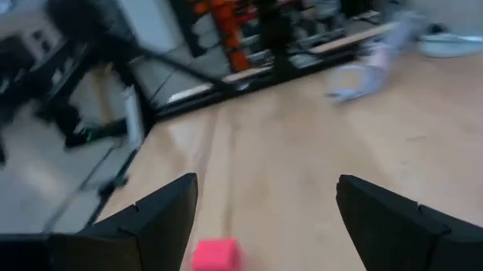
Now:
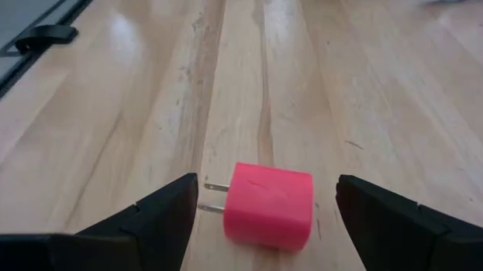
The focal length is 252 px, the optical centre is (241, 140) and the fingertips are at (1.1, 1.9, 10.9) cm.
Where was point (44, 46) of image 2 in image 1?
[111, 190]
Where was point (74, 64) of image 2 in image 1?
[127, 198]
